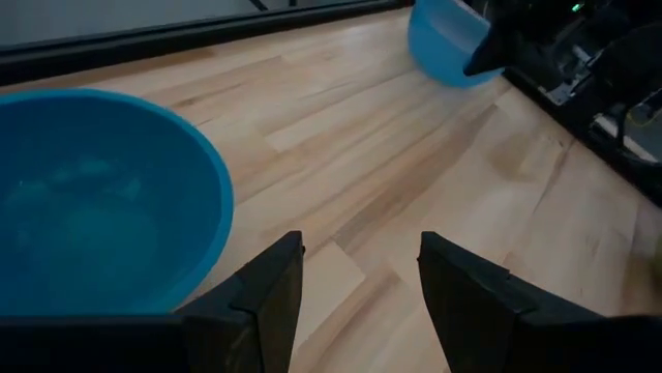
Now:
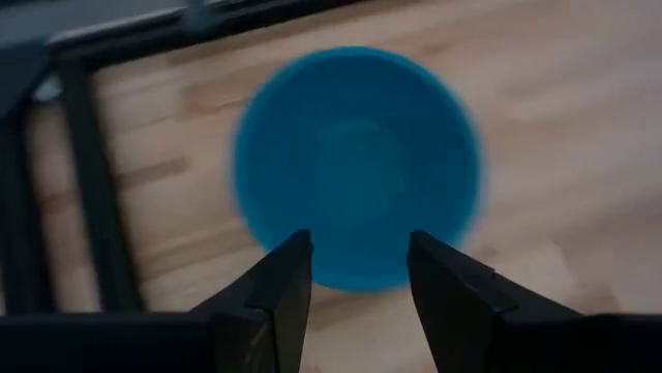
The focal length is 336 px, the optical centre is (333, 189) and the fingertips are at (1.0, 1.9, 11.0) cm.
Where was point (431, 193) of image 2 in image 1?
[189, 224]
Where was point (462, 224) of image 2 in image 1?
[214, 239]
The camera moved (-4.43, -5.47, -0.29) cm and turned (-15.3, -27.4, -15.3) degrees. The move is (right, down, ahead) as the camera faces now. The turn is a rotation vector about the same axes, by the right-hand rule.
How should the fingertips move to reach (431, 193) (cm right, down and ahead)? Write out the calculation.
In image 1: (189, 224)
Lens distortion: small
With the camera's turn undone = (189, 224) rotated by (15.3, 27.4, 15.3) degrees = (364, 118)
Shift in y = 118 − 193 = -75 px
Pixels from centre = 118 − 189 = -71 px
Depth = (focal length × move down − pixels from centre × move ahead) / shift = (336 × (-5.47) − (-71) × (-0.29)) / (-75) = (-1837.92 − 20.59) / (-75) = -1858.51 / (-75) = 24.8 cm
Right of the camera = (x − centre x) × depth / focal length = (431 − 333) × 24.8 / 336 = 7.2 cm
Down from the camera = (y − centre y) × depth / focal length = (193 − 189) × 24.8 / 336 = 0.3 cm
Offset = (right, down, depth) − fingertips = (7.2, 0.3, 24.8) − (1.0, 1.9, 11.0) = (6.2, -1.6, 13.8) cm
Between the fingers? no
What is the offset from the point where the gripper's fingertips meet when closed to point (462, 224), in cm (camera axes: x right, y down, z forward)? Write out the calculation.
In image 1: (214, 239)
Lens distortion: small
With the camera's turn undone = (214, 239) rotated by (15.3, 27.4, 15.3) degrees = (382, 137)
Shift in y = 137 − 224 = -87 px
Pixels from centre = 137 − 189 = -52 px
Depth = (focal length × move down − pixels from centre × move ahead) / shift = (336 × (-5.47) − (-52) × (-0.29)) / (-87) = (-1837.92 − 15.08) / (-87) = -1853 / (-87) = 21.3 cm
Right of the camera = (x − centre x) × depth / focal length = (462 − 333) × 21.3 / 336 = 8.2 cm
Down from the camera = (y − centre y) × depth / focal length = (224 − 189) × 21.3 / 336 = 2.2 cm
Offset = (right, down, depth) − fingertips = (8.2, 2.2, 21.3) − (1.0, 1.9, 11.0) = (7.2, 0.3, 10.3) cm
Between the fingers? no
